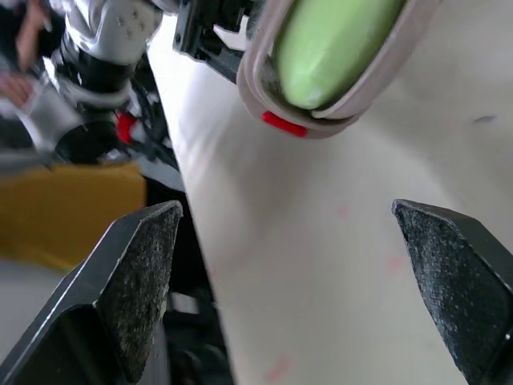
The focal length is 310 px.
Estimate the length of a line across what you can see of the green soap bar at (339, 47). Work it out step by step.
True span ≈ 2.6 cm
Endpoints: (287, 19), (370, 63)
Span in the image = √((370 − 287)² + (63 − 19)²) = 94 px
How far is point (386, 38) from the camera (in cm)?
7.3
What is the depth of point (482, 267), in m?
0.061
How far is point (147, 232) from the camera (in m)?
0.075
